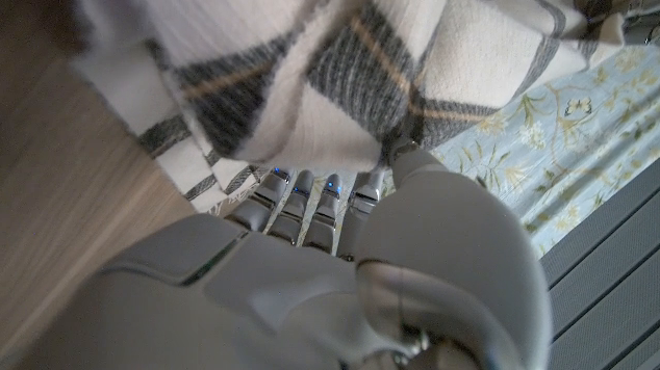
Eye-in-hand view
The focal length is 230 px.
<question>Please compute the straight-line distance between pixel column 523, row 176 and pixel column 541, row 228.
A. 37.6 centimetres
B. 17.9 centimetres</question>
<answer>B</answer>
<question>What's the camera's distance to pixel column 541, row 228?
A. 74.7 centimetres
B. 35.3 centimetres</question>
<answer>A</answer>
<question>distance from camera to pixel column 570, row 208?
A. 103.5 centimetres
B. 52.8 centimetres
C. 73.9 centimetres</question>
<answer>C</answer>
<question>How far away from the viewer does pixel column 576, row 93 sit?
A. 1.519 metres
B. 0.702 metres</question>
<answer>B</answer>
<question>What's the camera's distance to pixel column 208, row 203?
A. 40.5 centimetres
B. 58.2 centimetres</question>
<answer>A</answer>
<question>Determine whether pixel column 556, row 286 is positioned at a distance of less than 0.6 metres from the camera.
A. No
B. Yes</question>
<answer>A</answer>
